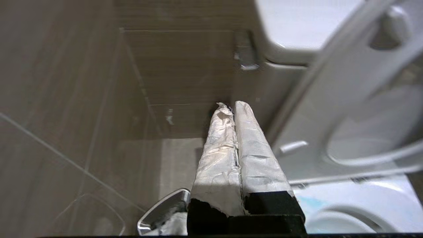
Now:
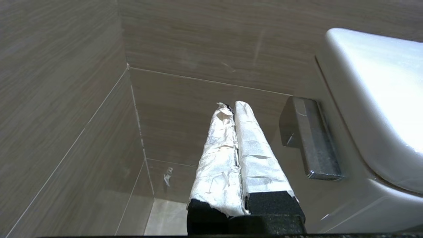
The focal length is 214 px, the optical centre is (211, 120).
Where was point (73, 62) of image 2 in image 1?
[92, 33]
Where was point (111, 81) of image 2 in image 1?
[114, 43]
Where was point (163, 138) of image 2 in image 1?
[160, 84]
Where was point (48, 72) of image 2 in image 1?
[83, 42]
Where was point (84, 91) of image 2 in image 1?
[102, 53]
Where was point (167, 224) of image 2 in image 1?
[177, 156]
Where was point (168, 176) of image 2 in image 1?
[170, 116]
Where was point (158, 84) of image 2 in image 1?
[148, 40]
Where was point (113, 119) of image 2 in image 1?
[122, 73]
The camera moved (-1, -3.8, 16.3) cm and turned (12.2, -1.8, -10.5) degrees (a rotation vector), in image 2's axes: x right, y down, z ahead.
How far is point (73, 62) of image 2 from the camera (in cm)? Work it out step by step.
Same point in image 1: (92, 33)
Lens distortion: small
Corrected for the turn = (92, 33) rotated by (-12.2, 1.8, 10.5) degrees = (121, 66)
Disparity in x = 121 - 73 = 48 px
Pixels from centre = 121 - 211 = -90 px
Depth = (focal length * move right - pixels from centre * move ahead) / disparity = (214 * (-1) - (-90) * 16.3) / 48 = (-214 - (-1467)) / 48 = 1253 / 48 = 26.1 cm
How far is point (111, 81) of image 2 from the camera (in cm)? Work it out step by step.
Same point in image 1: (114, 43)
Lens distortion: small
Corrected for the turn = (114, 43) rotated by (-12.2, 1.8, 10.5) degrees = (138, 78)
Disparity in x = 138 - 111 = 27 px
Pixels from centre = 138 - 211 = -73 px
Depth = (focal length * move right - pixels from centre * move ahead) / disparity = (214 * (-1) - (-73) * 16.3) / 27 = (-214 - (-1189.9)) / 27 = 975.9 / 27 = 36.1 cm
